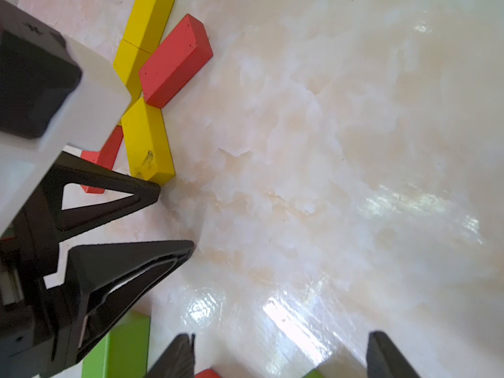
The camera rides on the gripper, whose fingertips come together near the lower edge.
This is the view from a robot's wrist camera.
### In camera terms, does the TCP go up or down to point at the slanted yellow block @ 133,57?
Up.

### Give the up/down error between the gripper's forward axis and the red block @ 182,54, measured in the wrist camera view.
2.1 inches up.

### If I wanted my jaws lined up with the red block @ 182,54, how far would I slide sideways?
2.6 inches left.

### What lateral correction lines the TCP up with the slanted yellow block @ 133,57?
4.5 inches left.

